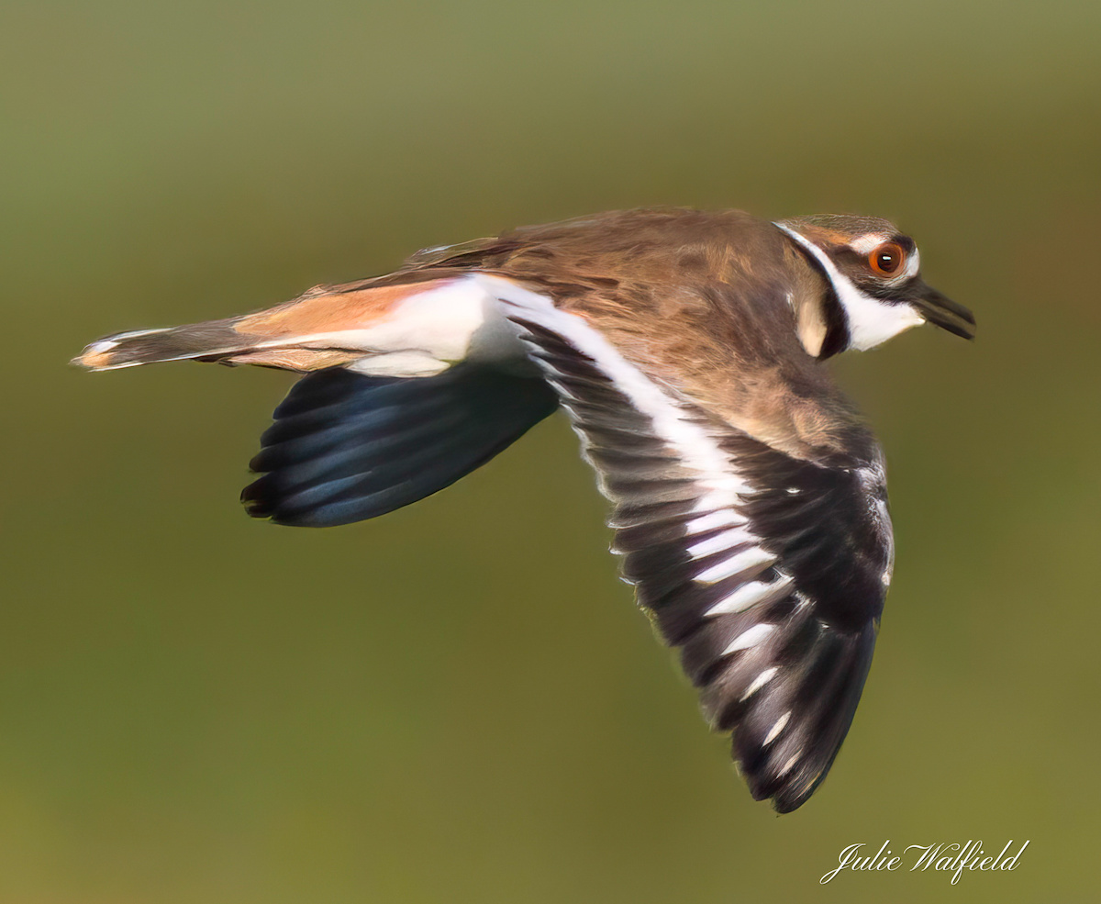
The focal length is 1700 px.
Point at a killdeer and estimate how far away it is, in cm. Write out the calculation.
Position in the image: (644, 420)
Opposite edges: (116, 335), (888, 519)
Apparent span = sqrt((888 - 116)^2 + (519 - 335)^2) = 794 px
Real span ≈ 21.0 cm
Depth = focal length * real span / apparent span = 1700 * 21.0 / 794 = 45.0 cm
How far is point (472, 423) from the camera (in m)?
0.581
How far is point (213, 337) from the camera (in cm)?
48.6
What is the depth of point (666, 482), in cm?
41.8
